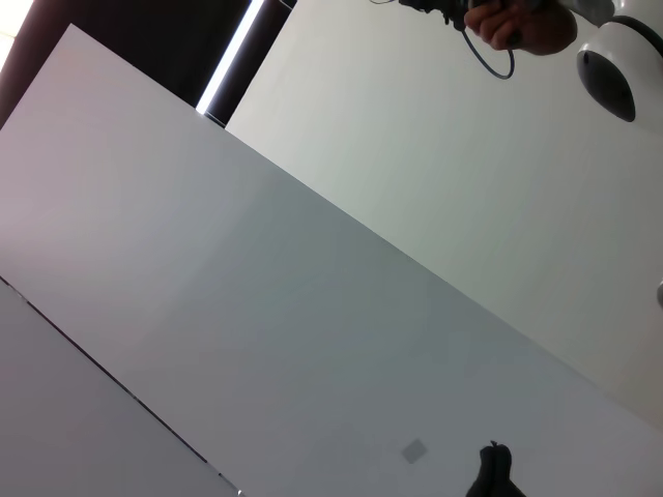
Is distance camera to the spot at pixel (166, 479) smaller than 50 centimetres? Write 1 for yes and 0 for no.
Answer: 0
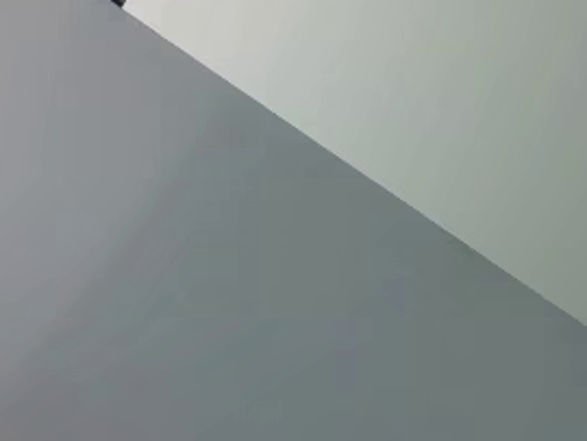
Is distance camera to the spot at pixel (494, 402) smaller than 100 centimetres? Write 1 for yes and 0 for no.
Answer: 1
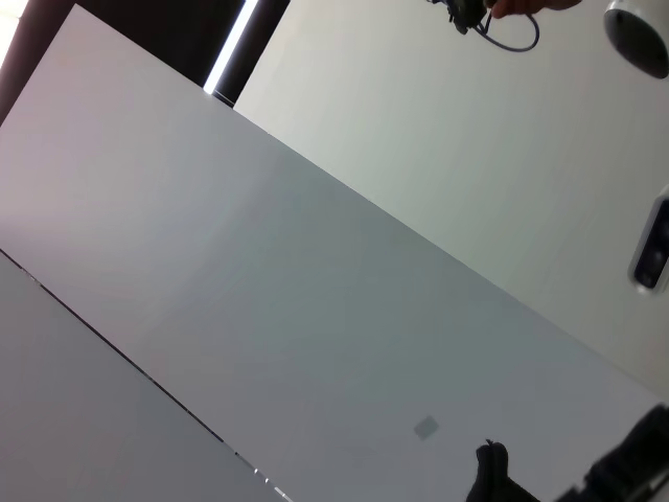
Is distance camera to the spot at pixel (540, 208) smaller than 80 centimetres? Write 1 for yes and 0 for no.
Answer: 0
